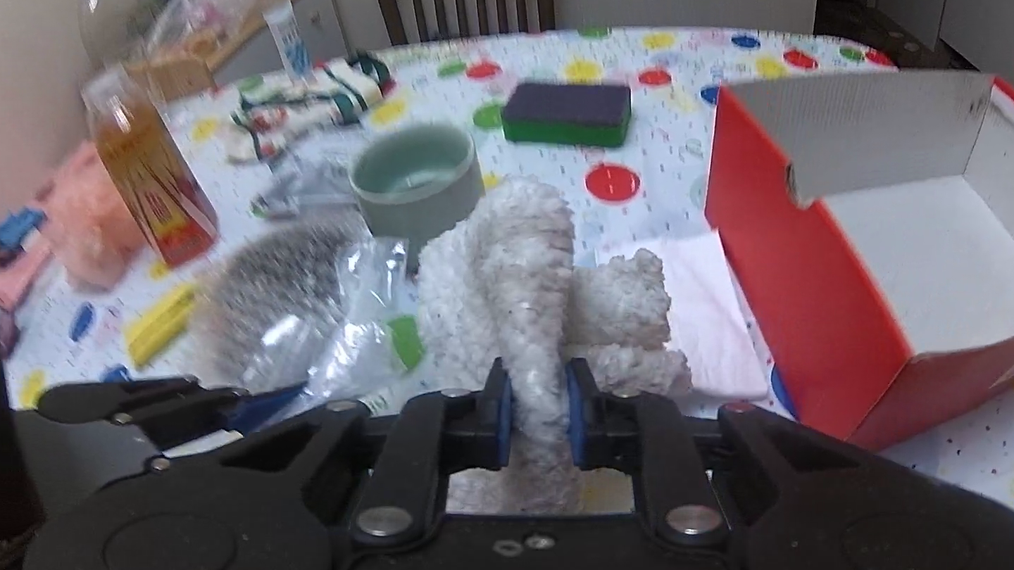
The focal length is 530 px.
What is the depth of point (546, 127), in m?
0.42
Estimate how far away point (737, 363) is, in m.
0.27
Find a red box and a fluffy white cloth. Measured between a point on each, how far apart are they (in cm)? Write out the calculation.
Red box: pixel (918, 245), depth ≈ 31.0 cm
Fluffy white cloth: pixel (503, 290), depth ≈ 15.0 cm
Gap across the image ≈ 28.3 cm
Depth gap = 31.0 - 15.0 = 16.0 cm
Straight-line distance = √(gap across the image² + depth gap²) = √(28.3² + 16.0²) = 32.5 cm
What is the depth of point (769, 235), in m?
0.26
